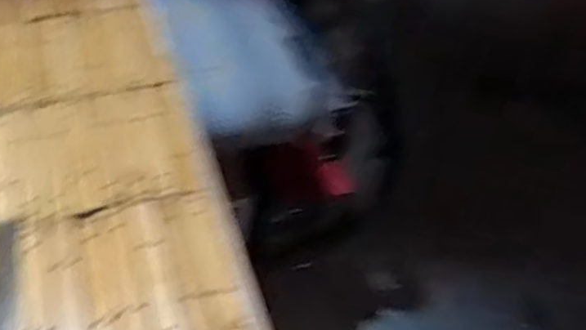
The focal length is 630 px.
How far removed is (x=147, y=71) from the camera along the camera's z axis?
32.41 inches

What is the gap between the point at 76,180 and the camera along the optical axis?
0.683 metres

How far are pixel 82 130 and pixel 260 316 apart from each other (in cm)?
31.4

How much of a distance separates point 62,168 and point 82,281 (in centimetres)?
15.7

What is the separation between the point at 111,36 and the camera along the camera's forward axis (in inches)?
34.38

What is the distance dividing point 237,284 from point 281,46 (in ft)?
1.587

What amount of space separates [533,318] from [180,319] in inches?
50.10

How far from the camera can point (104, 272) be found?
60.5 cm

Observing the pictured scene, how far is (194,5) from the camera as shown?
3.161 feet

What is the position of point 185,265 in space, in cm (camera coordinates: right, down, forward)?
(-10.8, 10.1, 62.7)

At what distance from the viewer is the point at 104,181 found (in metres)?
0.699

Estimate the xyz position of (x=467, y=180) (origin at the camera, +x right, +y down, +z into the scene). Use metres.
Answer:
(0.354, 0.030, 1.427)

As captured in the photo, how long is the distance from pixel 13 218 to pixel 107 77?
26.5 cm

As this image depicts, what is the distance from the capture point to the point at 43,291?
0.577m

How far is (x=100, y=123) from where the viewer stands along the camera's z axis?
2.446 ft

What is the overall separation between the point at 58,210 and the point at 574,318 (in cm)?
137.1

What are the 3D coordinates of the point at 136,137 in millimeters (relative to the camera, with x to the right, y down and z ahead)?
(-187, -33, 739)

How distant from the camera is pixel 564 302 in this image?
1656 millimetres
